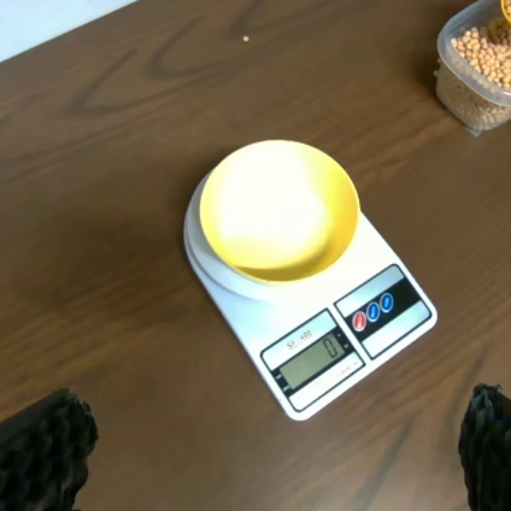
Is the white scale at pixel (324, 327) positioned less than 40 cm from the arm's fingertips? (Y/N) Y
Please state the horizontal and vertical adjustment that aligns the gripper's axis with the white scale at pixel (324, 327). right 3.5 cm; down 14.6 cm
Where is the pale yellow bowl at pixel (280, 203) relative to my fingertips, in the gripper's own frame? left 0.1 cm; down 6.2 cm; forward 30.2 cm
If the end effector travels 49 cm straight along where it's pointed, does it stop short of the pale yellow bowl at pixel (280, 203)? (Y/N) N
